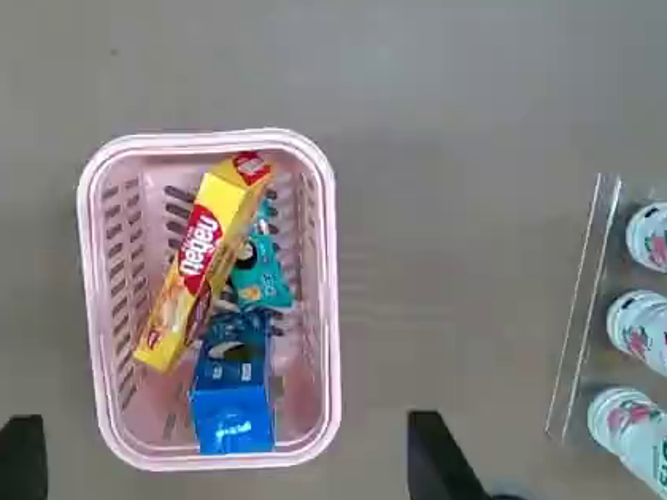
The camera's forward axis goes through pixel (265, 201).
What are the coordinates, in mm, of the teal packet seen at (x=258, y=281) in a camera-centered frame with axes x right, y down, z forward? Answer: (-7, 79, 602)
